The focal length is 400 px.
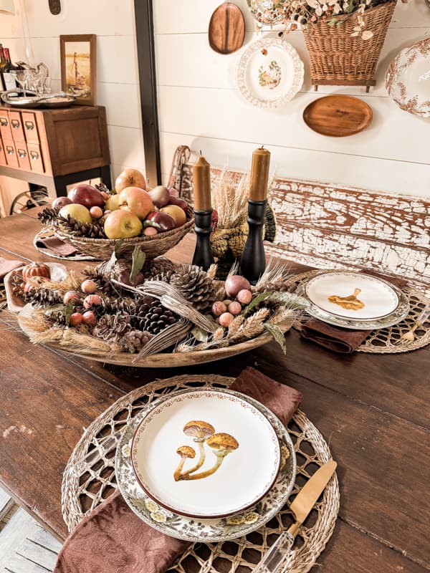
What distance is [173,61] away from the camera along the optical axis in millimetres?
2225

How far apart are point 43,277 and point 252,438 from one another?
26.6 inches

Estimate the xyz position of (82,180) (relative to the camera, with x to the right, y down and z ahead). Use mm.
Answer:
(-890, -712, 2711)

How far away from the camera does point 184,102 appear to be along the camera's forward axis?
2.29 m

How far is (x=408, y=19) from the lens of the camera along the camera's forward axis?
1.55 metres

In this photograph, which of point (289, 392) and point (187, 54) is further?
point (187, 54)

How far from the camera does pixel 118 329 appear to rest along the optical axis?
0.71 metres

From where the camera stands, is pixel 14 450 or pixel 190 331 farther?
pixel 190 331

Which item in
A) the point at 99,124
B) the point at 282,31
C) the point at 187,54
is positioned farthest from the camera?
the point at 99,124

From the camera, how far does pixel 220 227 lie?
1.03m

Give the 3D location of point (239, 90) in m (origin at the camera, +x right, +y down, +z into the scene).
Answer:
(0.12, -1.01, 2.07)

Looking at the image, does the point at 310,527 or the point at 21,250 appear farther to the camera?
the point at 21,250

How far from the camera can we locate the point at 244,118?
6.94 ft

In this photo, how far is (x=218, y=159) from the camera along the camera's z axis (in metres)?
2.30

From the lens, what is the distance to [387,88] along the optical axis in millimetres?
1663

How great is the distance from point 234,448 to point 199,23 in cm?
217

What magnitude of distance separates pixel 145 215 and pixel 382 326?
59cm

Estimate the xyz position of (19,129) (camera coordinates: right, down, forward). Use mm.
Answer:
(-1197, -964, 2467)

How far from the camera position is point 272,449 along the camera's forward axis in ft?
1.92

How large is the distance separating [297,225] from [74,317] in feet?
5.05

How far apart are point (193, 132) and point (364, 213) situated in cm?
109

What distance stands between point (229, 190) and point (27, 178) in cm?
204

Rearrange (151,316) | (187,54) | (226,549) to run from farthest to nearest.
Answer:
1. (187,54)
2. (151,316)
3. (226,549)
